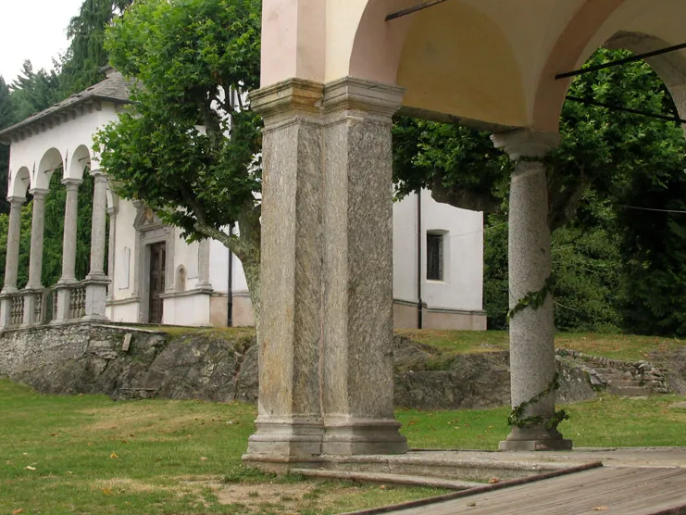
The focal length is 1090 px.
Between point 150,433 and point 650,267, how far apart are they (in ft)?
53.4

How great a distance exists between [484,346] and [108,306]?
45.4 ft

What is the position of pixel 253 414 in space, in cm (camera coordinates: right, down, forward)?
(-168, 293, 2048)

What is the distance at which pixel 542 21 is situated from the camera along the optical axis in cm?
1157

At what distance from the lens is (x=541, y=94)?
11.8 metres

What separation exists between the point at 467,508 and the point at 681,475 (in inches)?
58.3

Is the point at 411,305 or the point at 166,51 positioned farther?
the point at 411,305

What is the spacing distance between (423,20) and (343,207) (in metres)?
2.30

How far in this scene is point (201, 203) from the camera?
19972 millimetres

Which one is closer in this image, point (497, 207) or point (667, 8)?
point (667, 8)

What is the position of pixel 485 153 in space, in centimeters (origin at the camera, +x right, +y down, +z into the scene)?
(281, -205, 2158)

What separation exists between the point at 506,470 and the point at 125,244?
26709 millimetres

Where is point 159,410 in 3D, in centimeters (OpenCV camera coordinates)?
(-368, 307, 2197)

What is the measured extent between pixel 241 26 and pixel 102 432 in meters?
7.68

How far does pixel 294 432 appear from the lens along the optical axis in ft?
32.0

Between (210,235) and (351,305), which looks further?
(210,235)

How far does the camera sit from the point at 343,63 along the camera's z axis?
10.0 meters

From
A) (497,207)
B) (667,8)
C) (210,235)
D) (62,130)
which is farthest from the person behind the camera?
(62,130)

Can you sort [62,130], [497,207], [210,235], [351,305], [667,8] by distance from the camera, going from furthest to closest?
[62,130], [497,207], [210,235], [667,8], [351,305]

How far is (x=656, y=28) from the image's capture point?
12.1 metres

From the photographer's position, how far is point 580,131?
2057cm

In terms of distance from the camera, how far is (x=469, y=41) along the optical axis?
37.3 ft

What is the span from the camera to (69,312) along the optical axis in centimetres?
2989
